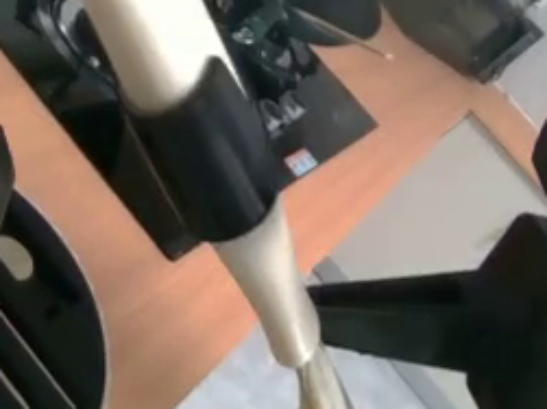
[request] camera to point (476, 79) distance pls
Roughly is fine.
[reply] 172 cm
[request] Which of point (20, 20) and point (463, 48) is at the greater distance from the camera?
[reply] point (463, 48)
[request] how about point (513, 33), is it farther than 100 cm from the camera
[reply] yes
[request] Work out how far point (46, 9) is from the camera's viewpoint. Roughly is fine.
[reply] 62 cm
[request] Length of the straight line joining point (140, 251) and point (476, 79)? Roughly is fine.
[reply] 135 cm
